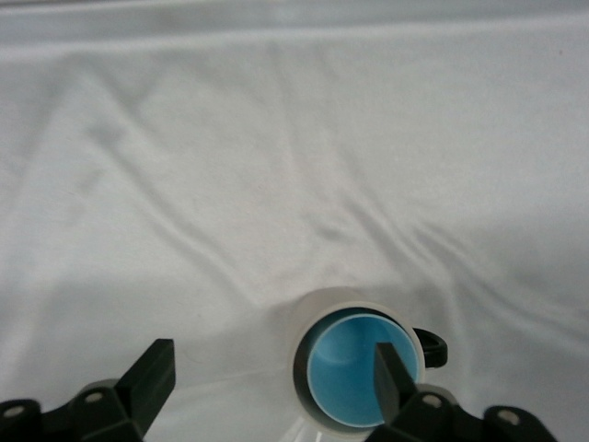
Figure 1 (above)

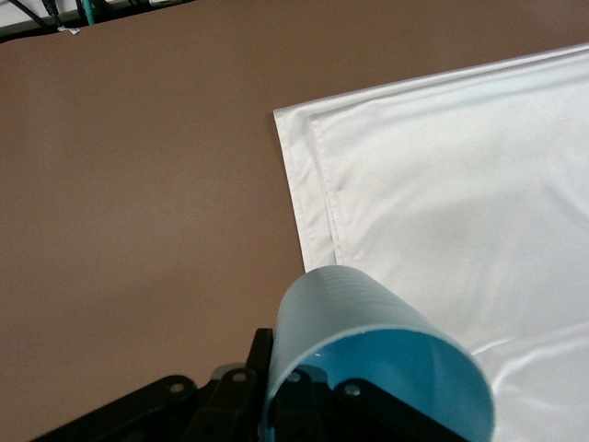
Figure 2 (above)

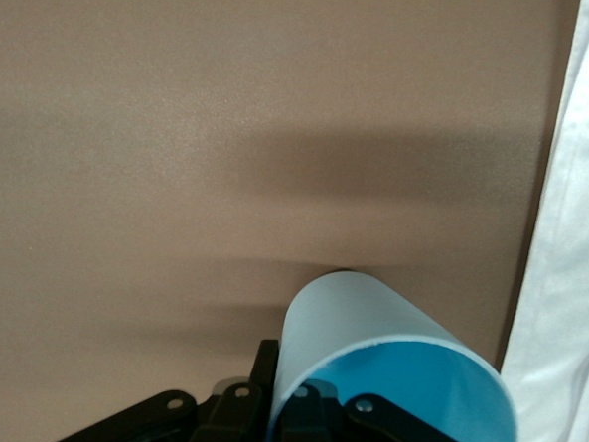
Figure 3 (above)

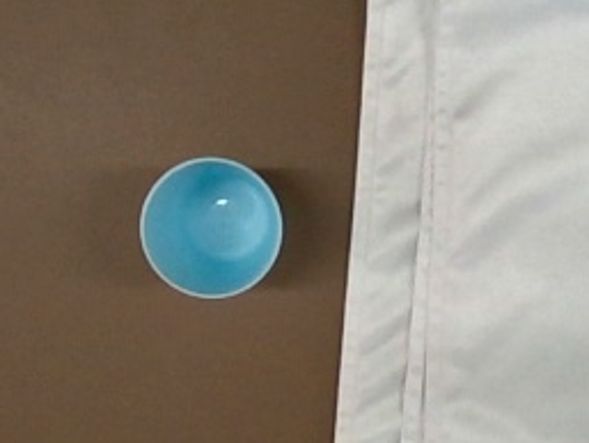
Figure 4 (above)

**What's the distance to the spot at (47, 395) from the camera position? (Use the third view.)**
About 8.1 in from the camera.

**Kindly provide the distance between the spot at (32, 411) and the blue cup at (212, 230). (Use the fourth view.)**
They're about 6.5 in apart.

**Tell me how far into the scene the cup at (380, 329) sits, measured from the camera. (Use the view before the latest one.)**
I'd estimate 4.4 in.

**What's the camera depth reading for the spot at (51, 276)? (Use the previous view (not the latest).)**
Its depth is about 7.6 in.

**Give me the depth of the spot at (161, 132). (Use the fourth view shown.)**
I'd say 22.2 in.

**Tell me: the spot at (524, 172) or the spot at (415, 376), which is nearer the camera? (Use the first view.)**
That would be the spot at (415, 376).

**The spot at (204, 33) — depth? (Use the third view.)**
6.7 in from the camera.

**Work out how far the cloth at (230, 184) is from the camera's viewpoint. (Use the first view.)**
Depth: 12.6 in.

